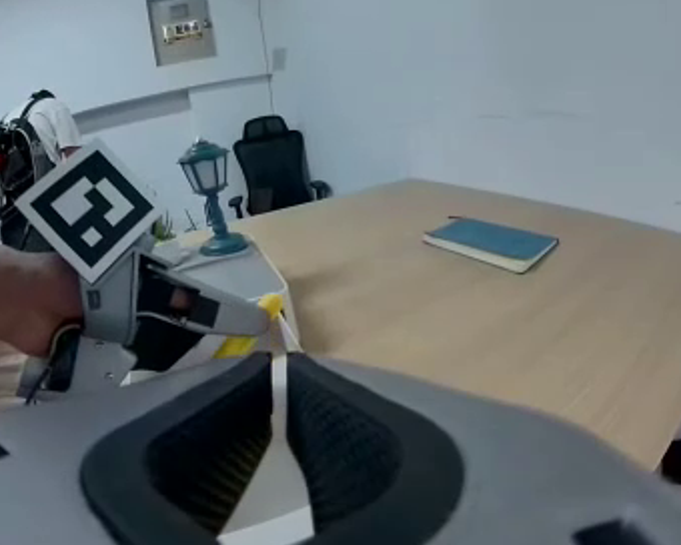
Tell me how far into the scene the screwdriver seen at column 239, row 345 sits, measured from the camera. ~0.23 meters
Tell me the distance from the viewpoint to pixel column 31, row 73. ~1.18 meters
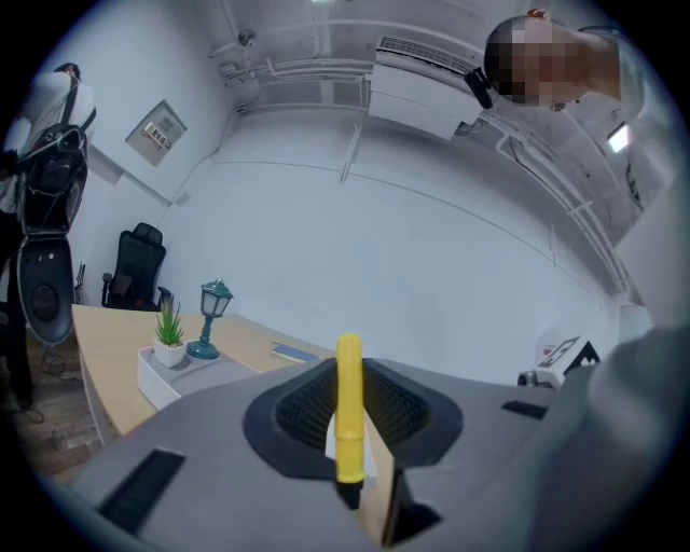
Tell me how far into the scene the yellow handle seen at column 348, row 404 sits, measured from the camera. ~0.09 meters
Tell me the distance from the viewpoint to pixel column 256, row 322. ~1.05 meters
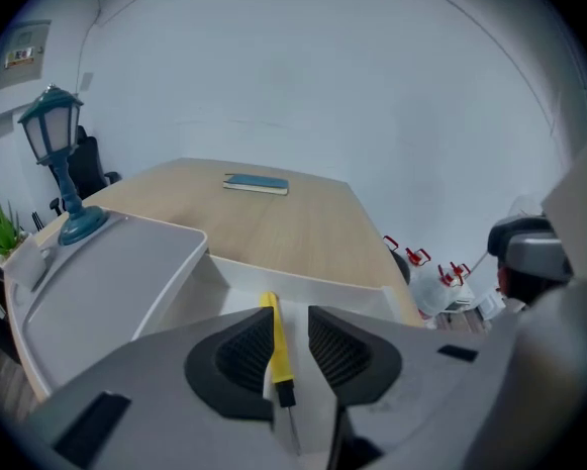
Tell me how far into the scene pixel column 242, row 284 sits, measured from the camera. ~0.17 meters
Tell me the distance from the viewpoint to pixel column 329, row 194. ~0.57 meters
